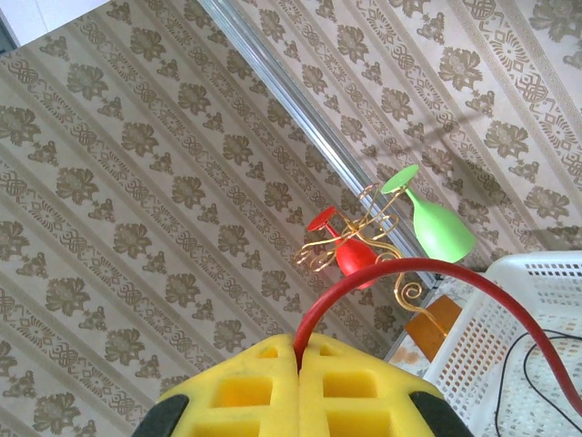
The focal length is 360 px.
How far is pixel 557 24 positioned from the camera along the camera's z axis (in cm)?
41.0

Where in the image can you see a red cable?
[426,268]

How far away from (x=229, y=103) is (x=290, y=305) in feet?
1.51

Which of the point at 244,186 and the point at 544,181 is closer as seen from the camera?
the point at 544,181

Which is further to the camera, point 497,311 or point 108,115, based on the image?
point 108,115

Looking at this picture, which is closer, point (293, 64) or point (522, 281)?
point (522, 281)

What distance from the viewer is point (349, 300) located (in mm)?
846

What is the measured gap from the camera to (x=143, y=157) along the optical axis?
0.68m

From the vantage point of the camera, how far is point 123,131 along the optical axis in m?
0.67

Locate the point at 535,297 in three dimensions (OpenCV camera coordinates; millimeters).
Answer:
(422, 138, 614)

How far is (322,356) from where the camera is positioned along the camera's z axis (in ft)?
0.26

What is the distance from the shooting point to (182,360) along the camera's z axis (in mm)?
683

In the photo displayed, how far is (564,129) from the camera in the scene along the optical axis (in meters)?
0.48

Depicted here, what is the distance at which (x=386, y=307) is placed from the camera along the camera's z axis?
0.89 m

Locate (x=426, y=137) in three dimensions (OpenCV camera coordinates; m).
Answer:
(0.247, -0.150, 0.660)

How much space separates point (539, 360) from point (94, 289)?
75.2 cm

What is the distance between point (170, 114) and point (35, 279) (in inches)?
15.15

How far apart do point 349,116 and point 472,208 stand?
12.39 inches
